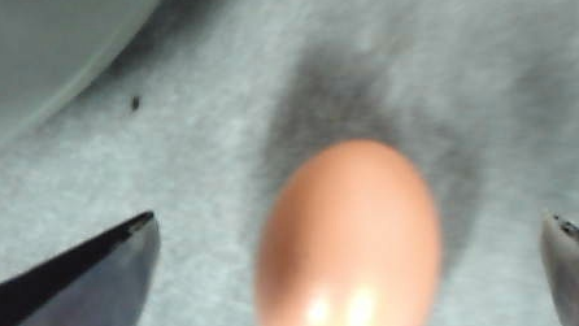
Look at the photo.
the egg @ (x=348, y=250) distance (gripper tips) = 1 centimetre.
